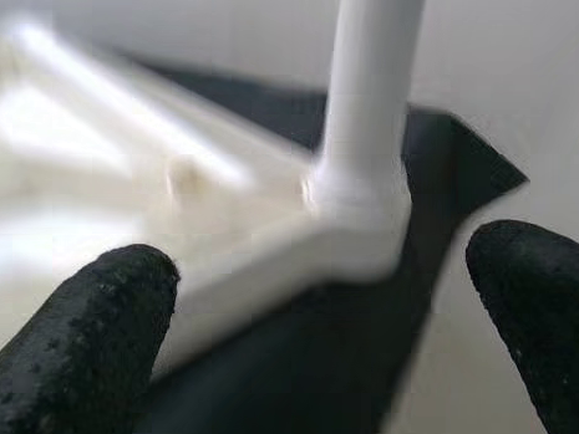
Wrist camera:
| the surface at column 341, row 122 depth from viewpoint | 24.0 cm |
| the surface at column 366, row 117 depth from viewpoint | 23.4 cm |
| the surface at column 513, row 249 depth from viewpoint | 9.0 cm |
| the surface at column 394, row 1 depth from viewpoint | 20.9 cm |
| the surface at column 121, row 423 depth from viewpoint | 7.1 cm |
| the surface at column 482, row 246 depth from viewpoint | 9.9 cm |
